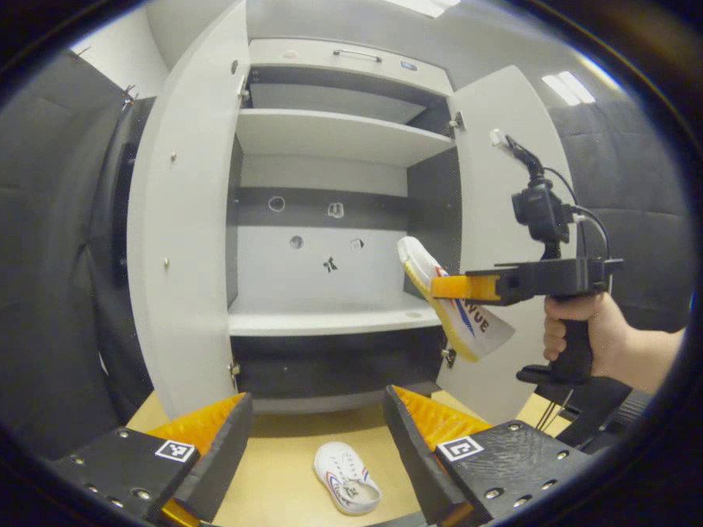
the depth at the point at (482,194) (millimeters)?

Estimated at 442 mm.

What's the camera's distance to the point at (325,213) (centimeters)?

Approximately 64.1 cm.

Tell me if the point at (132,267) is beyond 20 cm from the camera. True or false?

false

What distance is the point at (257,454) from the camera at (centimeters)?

Close to 35.3 cm.

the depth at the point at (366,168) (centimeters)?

67.0 cm.

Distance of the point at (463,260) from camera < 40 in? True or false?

true

